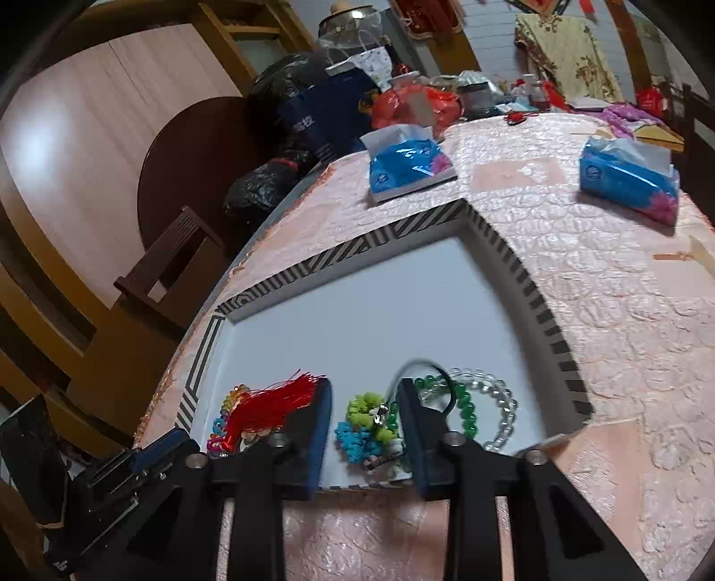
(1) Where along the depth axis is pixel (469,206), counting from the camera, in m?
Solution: Roughly 0.229 m.
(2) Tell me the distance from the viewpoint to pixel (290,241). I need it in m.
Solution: Roughly 0.448 m.
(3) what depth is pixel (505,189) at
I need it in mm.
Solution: Roughly 287 mm.
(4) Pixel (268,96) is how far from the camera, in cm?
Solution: Roughly 90.3 cm.
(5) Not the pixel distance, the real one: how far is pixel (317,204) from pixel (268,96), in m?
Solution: Roughly 0.933 m.
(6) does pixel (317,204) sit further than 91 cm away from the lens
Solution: No.
